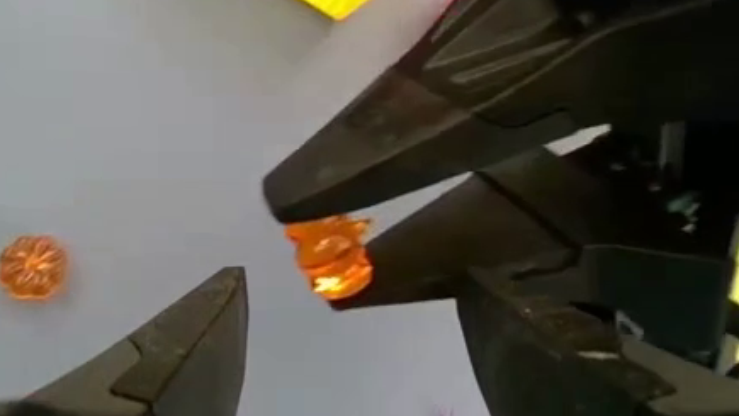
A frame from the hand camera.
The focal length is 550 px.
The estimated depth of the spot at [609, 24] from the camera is 9.3 cm.
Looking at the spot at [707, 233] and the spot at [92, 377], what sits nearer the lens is the spot at [92, 377].
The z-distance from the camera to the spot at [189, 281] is 22.4 cm.
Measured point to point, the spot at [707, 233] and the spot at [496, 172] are 4.6 cm apart.
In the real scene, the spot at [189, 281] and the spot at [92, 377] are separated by 16.9 cm, point to point.
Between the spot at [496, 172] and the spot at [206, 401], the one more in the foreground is the spot at [206, 401].
